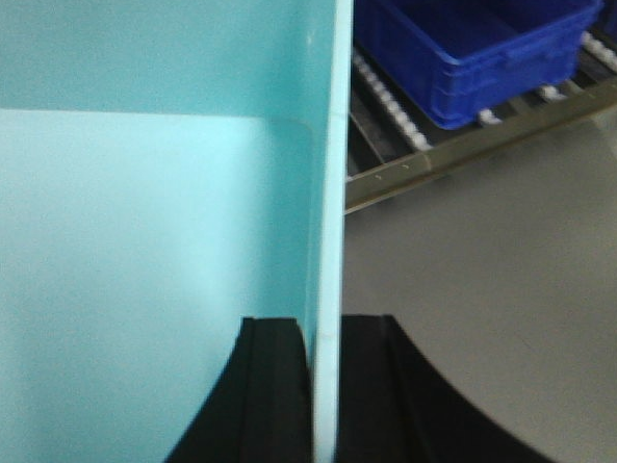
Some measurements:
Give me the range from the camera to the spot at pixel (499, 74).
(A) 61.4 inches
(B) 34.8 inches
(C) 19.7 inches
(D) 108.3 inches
(B) 34.8 inches
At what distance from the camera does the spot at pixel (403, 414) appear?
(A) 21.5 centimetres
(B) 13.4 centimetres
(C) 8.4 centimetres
(C) 8.4 centimetres
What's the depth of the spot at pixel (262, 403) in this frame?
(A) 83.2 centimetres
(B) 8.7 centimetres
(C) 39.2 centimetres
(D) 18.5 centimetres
(B) 8.7 centimetres
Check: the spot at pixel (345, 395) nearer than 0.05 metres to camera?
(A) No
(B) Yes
(A) No
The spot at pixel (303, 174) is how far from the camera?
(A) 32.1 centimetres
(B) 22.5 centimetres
(B) 22.5 centimetres
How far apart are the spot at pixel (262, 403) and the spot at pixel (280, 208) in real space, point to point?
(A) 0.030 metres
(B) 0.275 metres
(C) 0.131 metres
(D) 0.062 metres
(C) 0.131 metres
